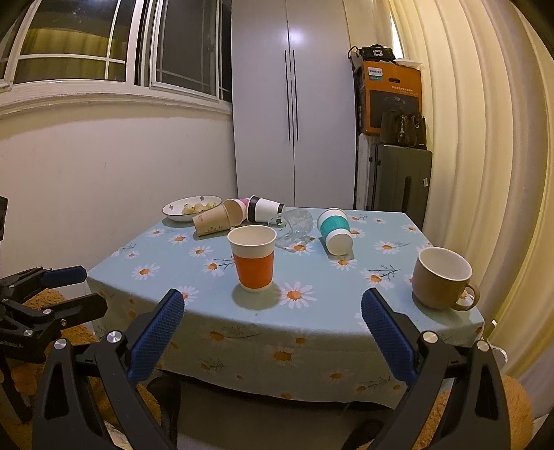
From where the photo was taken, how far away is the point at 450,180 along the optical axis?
951 millimetres

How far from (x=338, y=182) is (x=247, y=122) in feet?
2.973

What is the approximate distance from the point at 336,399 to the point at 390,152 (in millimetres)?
1233

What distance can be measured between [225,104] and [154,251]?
1542 millimetres

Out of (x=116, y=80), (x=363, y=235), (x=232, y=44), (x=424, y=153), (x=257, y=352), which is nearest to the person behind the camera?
(x=257, y=352)

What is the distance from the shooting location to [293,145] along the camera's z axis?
1.708 m

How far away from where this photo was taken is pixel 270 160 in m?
1.792

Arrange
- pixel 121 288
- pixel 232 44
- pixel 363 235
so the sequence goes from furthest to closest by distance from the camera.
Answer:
pixel 232 44, pixel 363 235, pixel 121 288

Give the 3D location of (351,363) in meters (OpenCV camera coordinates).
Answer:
(0.113, 0.205, 0.269)

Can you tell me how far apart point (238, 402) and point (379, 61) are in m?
1.908

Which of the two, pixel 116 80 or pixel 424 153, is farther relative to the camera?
pixel 424 153

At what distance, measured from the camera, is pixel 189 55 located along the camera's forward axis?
1.058 m

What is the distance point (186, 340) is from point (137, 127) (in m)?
0.904

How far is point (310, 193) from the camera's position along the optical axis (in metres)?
1.835

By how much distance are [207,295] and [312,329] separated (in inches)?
6.95

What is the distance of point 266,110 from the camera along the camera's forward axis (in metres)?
1.638

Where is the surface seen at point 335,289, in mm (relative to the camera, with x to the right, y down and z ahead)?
(96, 105, 343)

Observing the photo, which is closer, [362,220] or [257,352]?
[257,352]

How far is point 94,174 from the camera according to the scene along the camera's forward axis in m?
0.586

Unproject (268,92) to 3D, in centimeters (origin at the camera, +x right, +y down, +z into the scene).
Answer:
(-6.5, -108.1, 157.5)

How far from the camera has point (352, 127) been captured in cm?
155.7

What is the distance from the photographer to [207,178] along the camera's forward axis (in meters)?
1.475

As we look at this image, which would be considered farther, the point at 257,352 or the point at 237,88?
the point at 237,88
